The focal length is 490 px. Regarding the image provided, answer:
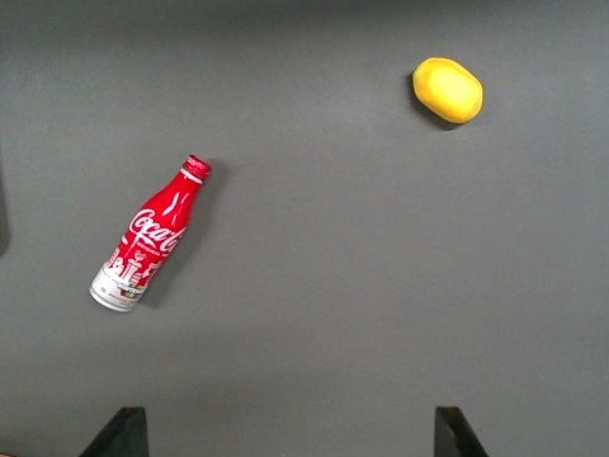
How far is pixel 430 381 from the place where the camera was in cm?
58.6

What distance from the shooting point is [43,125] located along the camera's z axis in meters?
0.554

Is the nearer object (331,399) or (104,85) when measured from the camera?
(104,85)

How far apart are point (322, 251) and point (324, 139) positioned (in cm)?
12.9

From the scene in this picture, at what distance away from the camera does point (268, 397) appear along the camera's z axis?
1.924 feet

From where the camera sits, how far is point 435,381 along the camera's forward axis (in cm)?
58.6

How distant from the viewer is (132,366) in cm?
58.2

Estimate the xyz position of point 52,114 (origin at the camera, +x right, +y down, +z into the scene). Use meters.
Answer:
(-0.280, -0.126, 0.553)

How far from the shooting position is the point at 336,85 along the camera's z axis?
1.803ft

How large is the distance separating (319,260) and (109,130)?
0.278m

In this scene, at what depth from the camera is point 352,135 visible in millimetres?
555

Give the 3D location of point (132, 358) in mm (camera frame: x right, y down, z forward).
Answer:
(-205, 155, 581)

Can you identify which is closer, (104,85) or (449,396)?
(104,85)

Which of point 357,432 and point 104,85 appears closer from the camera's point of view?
point 104,85

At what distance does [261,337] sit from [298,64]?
0.315 m

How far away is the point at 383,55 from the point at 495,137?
0.158m

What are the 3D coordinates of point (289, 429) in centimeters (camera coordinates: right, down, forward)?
(-1.8, 24.7, 59.1)

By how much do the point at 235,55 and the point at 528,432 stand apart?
1.881 feet

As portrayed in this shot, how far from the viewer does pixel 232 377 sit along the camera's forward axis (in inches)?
22.97

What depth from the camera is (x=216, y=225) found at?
22.28 inches

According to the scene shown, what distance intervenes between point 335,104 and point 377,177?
0.307ft
